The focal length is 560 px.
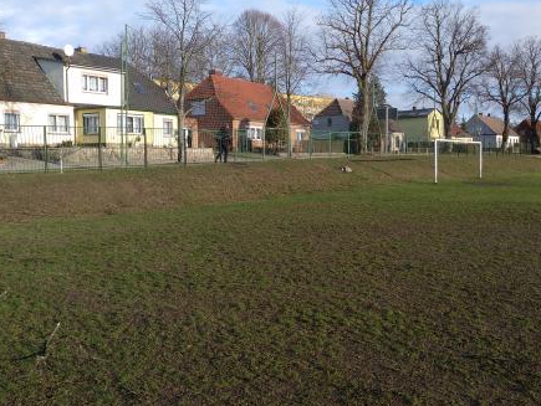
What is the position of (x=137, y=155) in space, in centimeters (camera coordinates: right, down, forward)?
(-654, -234, 2786)

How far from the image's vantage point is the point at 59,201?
16490mm

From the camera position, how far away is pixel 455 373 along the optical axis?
4.55 metres

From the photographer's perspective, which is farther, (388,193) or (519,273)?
(388,193)

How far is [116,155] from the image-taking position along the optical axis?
86.0ft

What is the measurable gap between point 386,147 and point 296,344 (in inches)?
1647

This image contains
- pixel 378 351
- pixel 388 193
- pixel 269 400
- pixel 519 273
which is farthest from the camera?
pixel 388 193

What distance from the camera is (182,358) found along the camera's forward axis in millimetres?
4988

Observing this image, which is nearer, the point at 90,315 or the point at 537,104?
the point at 90,315

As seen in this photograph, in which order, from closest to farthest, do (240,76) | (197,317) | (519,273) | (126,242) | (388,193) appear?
(197,317) → (519,273) → (126,242) → (388,193) → (240,76)

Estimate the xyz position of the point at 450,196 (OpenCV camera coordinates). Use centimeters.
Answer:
(646, -22, 2003)

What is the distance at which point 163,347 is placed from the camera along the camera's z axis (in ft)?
17.2

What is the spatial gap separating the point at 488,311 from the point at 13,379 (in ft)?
15.3

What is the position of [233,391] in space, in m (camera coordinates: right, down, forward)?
(-0.28, 1.41, 4.31)

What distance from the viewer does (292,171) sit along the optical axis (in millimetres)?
25801

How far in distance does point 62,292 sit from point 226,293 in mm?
2049

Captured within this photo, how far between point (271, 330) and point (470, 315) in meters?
2.13

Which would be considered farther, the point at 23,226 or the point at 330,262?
the point at 23,226

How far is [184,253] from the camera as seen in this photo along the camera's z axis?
31.3 feet

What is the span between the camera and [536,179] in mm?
32984

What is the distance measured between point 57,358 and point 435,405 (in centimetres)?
316

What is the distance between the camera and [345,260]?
29.3ft

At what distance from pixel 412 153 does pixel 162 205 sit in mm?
32458
